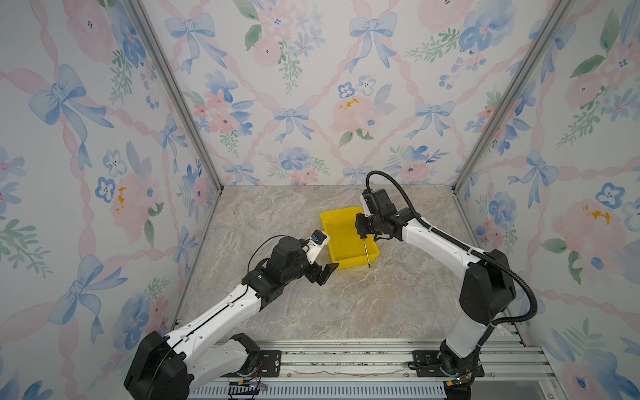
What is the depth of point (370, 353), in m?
0.788
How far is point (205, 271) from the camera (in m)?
0.951
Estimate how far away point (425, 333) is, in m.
0.816
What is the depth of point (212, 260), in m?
0.979
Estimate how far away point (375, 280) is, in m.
0.926
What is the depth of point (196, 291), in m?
0.901
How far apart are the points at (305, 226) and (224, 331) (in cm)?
62.9
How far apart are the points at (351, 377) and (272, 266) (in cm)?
43.2
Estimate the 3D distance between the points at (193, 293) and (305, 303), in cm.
40.4
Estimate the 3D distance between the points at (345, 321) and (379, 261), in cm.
26.4
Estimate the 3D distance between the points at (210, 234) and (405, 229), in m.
0.818
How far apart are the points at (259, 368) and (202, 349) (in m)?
0.373
